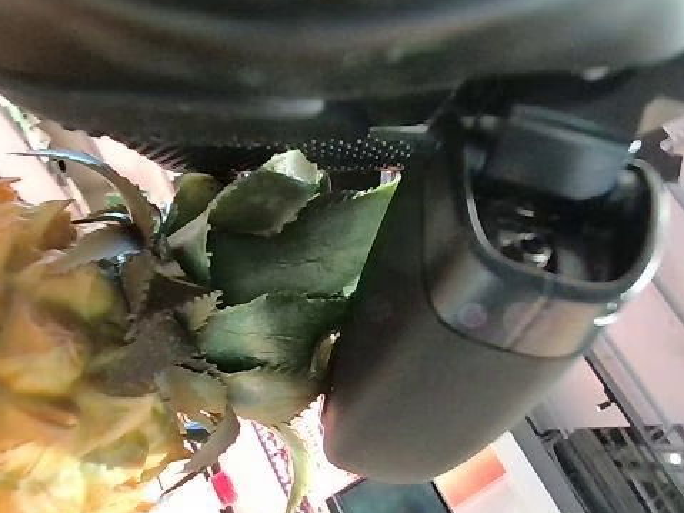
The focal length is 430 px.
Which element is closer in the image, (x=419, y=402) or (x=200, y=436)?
(x=419, y=402)

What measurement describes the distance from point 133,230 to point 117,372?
0.029 m

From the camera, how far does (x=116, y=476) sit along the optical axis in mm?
75

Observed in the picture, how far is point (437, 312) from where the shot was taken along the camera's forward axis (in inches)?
2.12

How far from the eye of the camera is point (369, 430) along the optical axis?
0.073m

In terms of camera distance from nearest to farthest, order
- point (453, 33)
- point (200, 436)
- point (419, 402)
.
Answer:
point (453, 33)
point (419, 402)
point (200, 436)

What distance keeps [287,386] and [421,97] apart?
54 mm

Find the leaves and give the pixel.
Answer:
(267, 263)

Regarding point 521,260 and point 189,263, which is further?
point 189,263

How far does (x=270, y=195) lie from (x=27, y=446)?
57 millimetres

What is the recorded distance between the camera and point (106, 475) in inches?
2.91

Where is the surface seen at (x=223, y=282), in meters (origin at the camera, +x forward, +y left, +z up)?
(0.079, 0.022, -0.005)

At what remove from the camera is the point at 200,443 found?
0.306ft

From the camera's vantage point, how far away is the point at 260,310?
0.244 ft

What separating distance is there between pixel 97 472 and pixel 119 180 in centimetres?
5.7

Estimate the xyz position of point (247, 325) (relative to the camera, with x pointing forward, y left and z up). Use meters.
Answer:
(0.075, 0.017, -0.012)

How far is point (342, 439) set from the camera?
78mm

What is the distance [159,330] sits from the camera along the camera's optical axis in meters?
0.074
